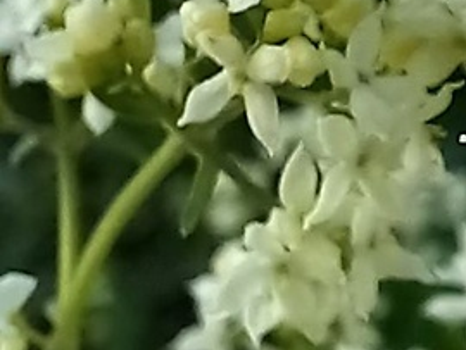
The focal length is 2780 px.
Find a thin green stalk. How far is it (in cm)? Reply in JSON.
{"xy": [113, 235], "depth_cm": 12.0}
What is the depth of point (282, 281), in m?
0.121
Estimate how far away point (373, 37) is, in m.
0.117
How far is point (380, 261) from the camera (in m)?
0.121
